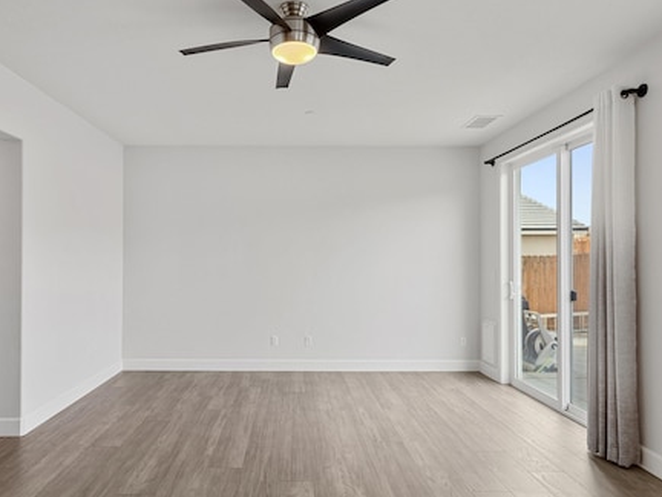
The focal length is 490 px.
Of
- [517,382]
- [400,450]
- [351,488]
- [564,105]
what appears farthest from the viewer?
[517,382]

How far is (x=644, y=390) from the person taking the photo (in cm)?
329

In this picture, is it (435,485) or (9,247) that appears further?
(9,247)

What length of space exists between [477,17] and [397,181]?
10.8 ft

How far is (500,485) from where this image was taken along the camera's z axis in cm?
295

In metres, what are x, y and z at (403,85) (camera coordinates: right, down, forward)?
(0.57, -1.30, 3.97)

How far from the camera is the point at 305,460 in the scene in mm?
3213

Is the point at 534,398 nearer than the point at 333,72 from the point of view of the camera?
No

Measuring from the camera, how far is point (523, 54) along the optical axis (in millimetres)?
3448

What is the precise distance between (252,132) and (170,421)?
311cm

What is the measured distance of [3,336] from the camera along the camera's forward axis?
3.54 m

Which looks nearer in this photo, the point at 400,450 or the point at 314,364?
the point at 400,450

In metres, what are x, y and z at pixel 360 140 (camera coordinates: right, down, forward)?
(0.33, -1.26, 5.75)

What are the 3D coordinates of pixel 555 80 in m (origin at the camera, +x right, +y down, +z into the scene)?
(1.73, -1.30, 3.97)

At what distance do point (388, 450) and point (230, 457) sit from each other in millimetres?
1111

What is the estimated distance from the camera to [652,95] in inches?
129

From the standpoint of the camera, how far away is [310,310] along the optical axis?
6020mm

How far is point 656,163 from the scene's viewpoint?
3217 millimetres

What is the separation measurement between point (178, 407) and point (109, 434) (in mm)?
811

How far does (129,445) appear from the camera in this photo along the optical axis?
3.39 metres

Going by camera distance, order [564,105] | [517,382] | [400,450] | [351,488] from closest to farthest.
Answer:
1. [351,488]
2. [400,450]
3. [564,105]
4. [517,382]

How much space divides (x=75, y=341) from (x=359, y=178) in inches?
145

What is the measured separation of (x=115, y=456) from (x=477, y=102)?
4.07 metres
